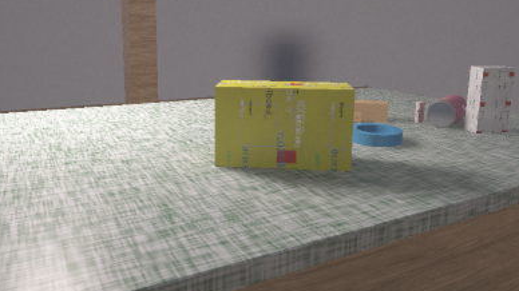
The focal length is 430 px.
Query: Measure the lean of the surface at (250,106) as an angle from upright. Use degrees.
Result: 0
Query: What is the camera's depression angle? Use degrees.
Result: 16
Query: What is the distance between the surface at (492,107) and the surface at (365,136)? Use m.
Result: 0.34
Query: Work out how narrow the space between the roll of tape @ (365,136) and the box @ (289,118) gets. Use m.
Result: 0.09
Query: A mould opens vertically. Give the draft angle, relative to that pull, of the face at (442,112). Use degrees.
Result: 0
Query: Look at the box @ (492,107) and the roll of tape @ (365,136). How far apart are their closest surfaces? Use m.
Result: 0.20
